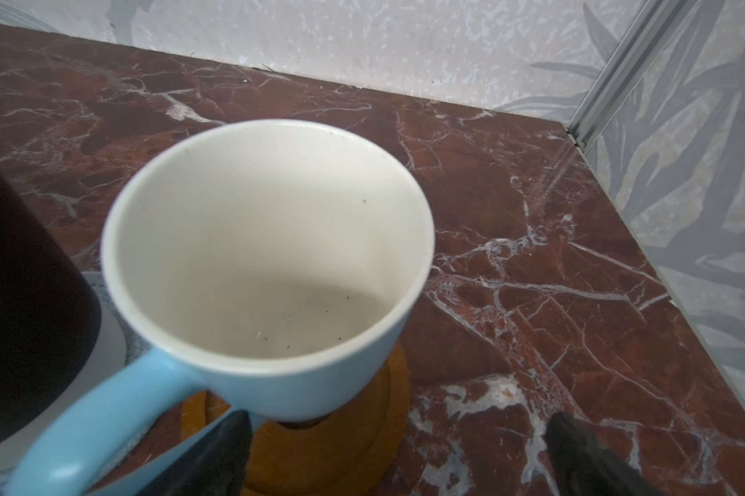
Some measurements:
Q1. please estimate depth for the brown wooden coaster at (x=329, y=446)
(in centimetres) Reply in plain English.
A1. About 14.2 centimeters.

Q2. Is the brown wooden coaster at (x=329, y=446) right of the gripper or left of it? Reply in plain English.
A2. Left, judging by the image.

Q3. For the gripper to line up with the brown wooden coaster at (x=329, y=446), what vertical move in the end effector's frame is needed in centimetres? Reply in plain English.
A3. It's 5.2 centimeters down.

